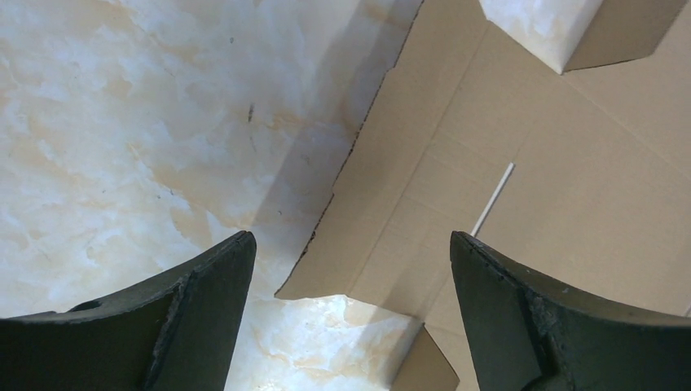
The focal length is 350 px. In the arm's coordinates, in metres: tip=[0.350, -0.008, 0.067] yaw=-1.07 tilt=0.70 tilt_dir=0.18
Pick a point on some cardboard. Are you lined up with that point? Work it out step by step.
Cardboard: pixel (476, 110)
Where the gripper would land if lowered straight down: (327, 210)
Error right in the image ≈ 0.090 m
Error up in the image ≈ 0.056 m
Image right, in the arm's axes = (cos(yaw), sin(yaw)) = (cos(-1.07), sin(-1.07)) = (0.480, -0.877)
Image up, in the arm's axes = (-sin(yaw), cos(yaw)) = (0.877, 0.480)
Move = error right · image right + error up · image up = 0.090 · (0.480, -0.877) + 0.056 · (0.877, 0.480) = (0.092, -0.052) m
Target = tip + move = (0.350, -0.008) + (0.092, -0.052) = (0.442, -0.060) m
Length of the move = √(0.092² + (-0.052)²) = 0.106 m
Lined up (within 0.02 m)? 0.106 ≥ 0.02, so no
